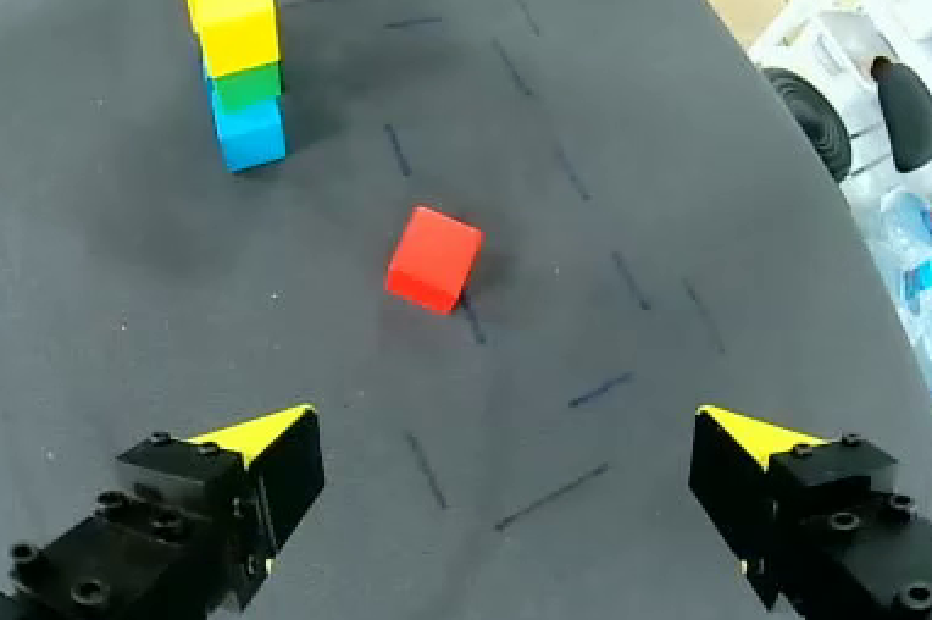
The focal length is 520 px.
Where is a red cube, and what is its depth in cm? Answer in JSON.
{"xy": [430, 264], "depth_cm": 20.2}
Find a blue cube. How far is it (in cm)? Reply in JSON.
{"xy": [252, 140], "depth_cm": 20.8}
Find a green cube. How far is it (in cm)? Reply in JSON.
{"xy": [252, 86], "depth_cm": 18.7}
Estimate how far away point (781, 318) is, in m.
0.28
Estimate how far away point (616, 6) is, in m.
0.35
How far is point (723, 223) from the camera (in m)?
0.29
